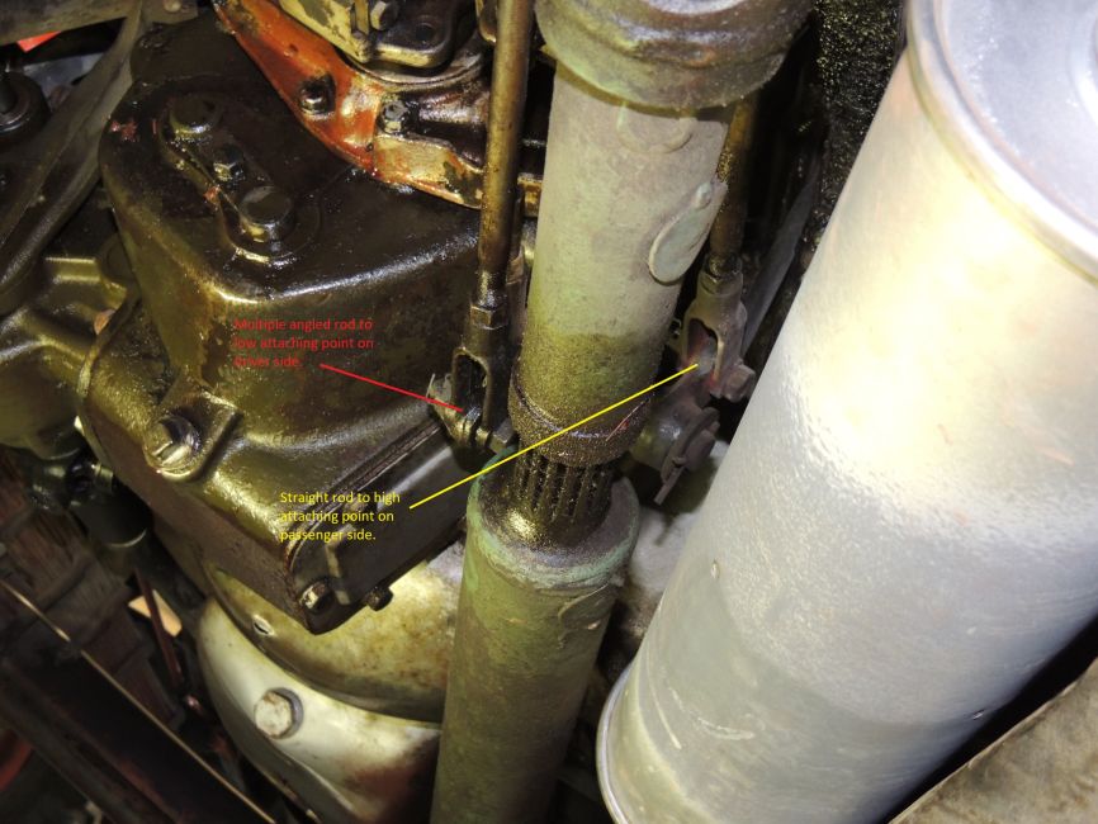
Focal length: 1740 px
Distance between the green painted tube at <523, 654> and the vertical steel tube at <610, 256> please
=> Roughly 25.0 cm
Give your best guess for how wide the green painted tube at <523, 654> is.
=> Roughly 6.4 cm
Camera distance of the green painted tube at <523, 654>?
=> Roughly 81.5 cm
